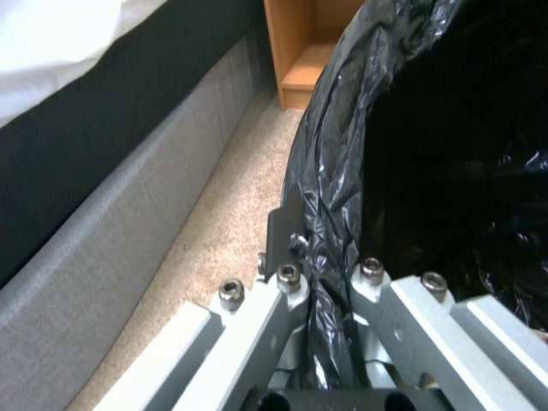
Is distance camera to the liner near [331, 172] smaller than 50 mm?
Answer: No.
How far off is the spot at [166, 245] from whoever took this picture? No need to be exact.
Answer: 617 mm.
Estimate the true distance between the spot at [47, 197] and the liner near [331, 172]. No need to be exact.
Answer: 457 mm.
Now find how far the spot at [270, 83] is from the spot at [9, 203]. No need to be exact.
Answer: 763 mm.
Quick one: depth of the spot at [9, 203]? No need to be exact.
Answer: 363 mm.
